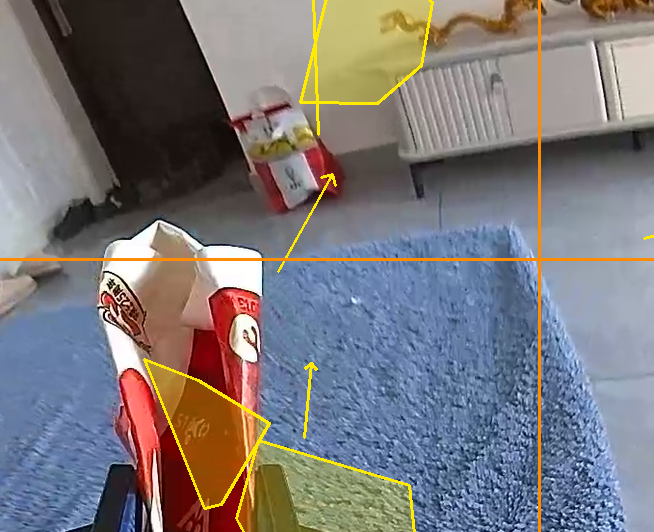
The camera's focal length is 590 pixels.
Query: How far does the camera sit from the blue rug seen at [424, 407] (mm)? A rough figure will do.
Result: 337 mm
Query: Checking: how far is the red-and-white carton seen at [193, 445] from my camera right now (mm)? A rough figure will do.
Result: 111 mm
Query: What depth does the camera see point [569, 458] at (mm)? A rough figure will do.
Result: 268 mm
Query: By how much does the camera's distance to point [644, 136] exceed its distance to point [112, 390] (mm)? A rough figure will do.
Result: 1254 mm
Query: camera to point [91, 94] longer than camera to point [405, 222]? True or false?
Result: true
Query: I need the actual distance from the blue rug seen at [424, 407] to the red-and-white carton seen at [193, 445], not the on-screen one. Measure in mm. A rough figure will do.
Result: 245 mm
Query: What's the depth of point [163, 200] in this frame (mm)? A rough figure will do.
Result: 2527 mm
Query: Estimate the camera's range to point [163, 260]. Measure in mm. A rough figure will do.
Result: 131 mm
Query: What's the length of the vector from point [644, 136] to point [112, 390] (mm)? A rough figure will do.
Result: 1824 mm
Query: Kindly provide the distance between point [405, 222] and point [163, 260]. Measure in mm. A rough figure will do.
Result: 1555 mm
